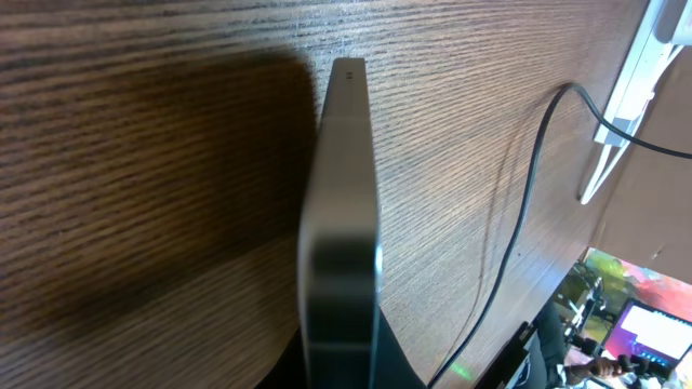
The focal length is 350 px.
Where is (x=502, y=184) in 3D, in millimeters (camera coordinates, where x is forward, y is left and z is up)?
(229, -102, 8)

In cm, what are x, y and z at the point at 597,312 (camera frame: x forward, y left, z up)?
(201.9, -146.0, -68.3)

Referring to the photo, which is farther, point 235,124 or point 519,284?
point 519,284

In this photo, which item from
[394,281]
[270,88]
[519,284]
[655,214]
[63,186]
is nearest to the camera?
[63,186]

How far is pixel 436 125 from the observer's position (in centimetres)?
14.5

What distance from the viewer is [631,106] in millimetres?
342

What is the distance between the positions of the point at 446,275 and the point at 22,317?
20.0 centimetres

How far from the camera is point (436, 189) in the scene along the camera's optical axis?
16.7 cm

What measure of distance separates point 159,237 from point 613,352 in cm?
277.5

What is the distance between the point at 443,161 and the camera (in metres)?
0.161

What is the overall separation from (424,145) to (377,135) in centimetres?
3.1

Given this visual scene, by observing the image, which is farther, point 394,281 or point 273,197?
point 394,281

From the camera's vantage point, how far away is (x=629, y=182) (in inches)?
27.77

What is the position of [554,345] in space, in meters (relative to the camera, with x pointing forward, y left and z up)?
(1.553, -0.928, -0.670)

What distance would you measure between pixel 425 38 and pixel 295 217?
0.247 feet

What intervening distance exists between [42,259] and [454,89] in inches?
5.56

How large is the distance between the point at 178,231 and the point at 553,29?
21.4 cm

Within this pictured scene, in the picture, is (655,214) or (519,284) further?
(655,214)

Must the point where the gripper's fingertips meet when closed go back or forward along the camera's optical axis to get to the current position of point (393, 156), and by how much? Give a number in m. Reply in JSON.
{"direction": "forward", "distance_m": 0.037}

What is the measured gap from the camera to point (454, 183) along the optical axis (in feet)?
0.585

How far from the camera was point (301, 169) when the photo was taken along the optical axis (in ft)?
0.334

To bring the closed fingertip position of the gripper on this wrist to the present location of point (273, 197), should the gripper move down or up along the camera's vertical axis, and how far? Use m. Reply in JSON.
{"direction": "up", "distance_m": 0.033}

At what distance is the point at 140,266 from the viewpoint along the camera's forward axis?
7.9 centimetres

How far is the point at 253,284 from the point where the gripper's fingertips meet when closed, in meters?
0.030

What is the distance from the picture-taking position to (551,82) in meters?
0.223

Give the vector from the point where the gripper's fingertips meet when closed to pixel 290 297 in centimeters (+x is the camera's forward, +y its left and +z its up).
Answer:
(2.5, 1.8, -0.1)

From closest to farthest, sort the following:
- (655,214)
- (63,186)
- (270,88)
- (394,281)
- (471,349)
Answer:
(63,186), (270,88), (394,281), (471,349), (655,214)
